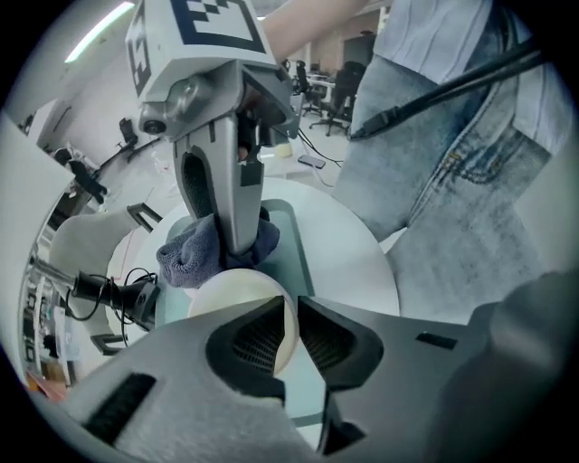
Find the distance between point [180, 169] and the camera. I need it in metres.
The camera sees point [180, 169] at a depth of 0.107 metres.

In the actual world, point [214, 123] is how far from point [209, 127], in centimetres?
The estimated distance from point [209, 127] to point [214, 123] is 0.7 centimetres.

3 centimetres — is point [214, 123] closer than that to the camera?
No.

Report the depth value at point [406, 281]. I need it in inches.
The camera sees point [406, 281] at a depth of 6.0 inches.

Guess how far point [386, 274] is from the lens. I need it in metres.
The distance from the camera to point [386, 274] is 0.181 metres.

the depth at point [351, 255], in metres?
Seen from the camera, point [351, 255] lies at a depth of 0.197 metres.

